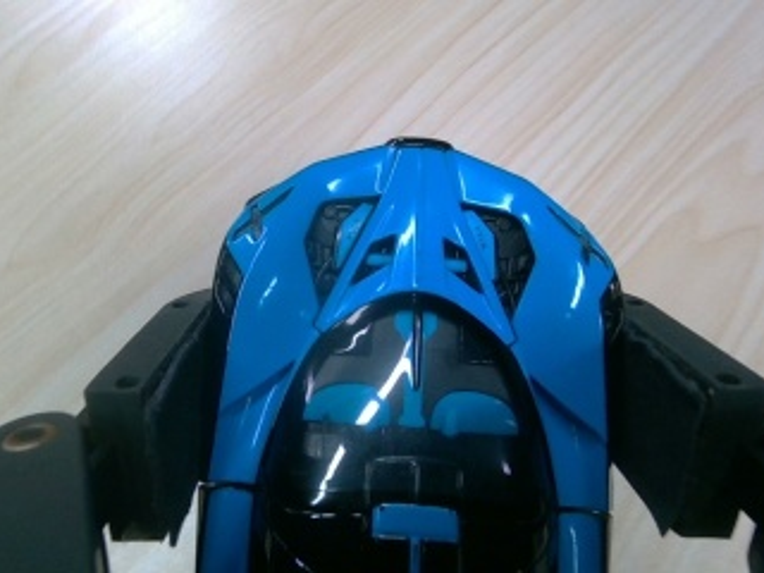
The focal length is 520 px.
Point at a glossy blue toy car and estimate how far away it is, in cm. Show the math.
Location: (416, 285)
Edge pixels: (227, 350), (606, 370)
Size in the image = √((606 - 227)² + (370 - 350)²) = 380 px
Real size ≈ 5.7 cm
Depth = focal length · real size / size in the image = 520 · 5.7 / 380 = 7.8 cm
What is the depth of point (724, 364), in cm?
6.8
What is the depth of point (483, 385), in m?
0.07
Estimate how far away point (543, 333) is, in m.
0.08
